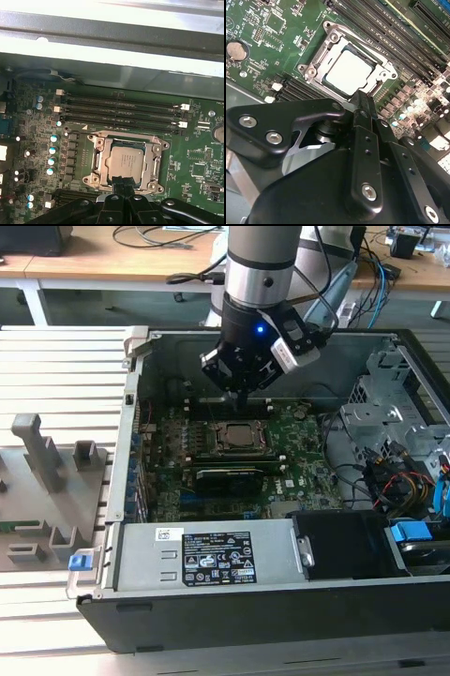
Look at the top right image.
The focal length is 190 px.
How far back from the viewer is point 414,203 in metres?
0.064

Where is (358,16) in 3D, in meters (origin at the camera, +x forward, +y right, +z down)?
(0.188, 0.021, -0.099)

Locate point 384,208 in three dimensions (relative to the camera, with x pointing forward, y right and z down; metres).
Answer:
(0.066, 0.017, 0.035)

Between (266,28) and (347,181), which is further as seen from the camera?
(266,28)

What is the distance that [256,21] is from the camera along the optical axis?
0.198 m

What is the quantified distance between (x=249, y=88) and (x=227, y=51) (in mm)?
49

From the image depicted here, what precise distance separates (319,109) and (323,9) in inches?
5.34

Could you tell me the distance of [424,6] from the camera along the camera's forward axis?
175 millimetres

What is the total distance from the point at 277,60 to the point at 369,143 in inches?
6.79

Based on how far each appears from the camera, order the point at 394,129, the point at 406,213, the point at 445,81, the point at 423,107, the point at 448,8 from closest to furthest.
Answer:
the point at 406,213 → the point at 448,8 → the point at 445,81 → the point at 423,107 → the point at 394,129

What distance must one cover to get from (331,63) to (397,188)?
16.2cm

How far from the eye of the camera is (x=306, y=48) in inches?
8.25

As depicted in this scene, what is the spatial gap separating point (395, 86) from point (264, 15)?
0.167 meters

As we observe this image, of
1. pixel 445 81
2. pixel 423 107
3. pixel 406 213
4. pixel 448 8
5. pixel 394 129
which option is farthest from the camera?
pixel 394 129

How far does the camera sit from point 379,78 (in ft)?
0.728

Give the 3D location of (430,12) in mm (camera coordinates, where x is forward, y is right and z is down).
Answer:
(177, 92, -100)

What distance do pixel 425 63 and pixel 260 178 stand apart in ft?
0.689

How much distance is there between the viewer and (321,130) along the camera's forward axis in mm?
109

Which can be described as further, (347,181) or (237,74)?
(237,74)

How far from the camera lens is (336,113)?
10.7 cm

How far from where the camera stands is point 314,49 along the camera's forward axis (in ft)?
0.688

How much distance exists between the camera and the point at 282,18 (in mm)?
195

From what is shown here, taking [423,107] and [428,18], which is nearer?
[428,18]
